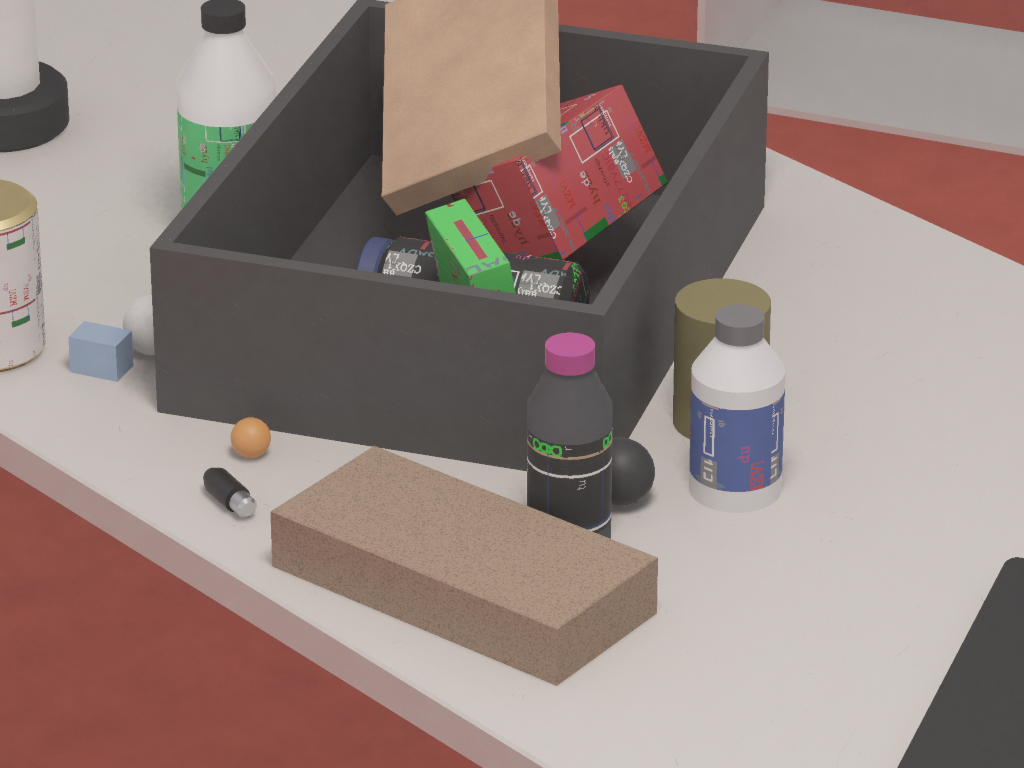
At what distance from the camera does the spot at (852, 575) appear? 266cm
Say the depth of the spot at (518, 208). 289cm
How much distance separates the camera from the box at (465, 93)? 292cm
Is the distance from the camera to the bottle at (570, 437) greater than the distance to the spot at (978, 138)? No
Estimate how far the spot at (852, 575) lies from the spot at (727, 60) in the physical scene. 50cm
